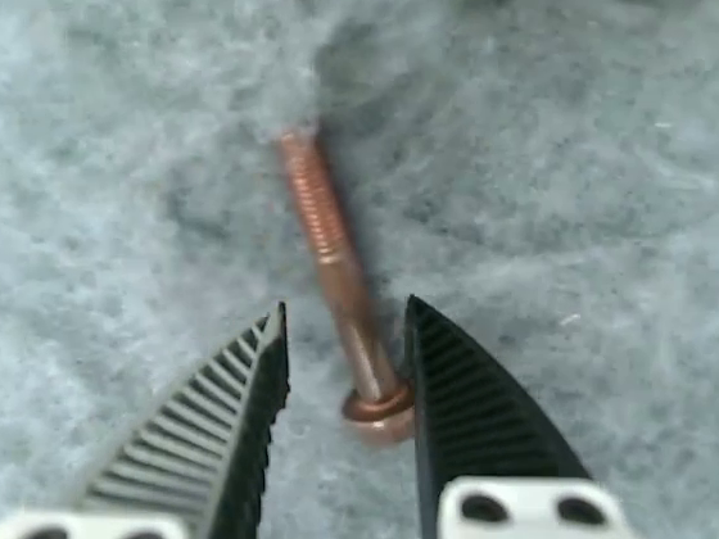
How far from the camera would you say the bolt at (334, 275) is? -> Roughly 12.2 cm from the viewpoint.
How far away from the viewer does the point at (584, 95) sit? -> Approximately 11.3 cm.
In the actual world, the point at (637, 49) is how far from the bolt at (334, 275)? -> Best guess: 7.3 cm.
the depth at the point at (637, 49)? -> It's roughly 10.9 cm from the lens.
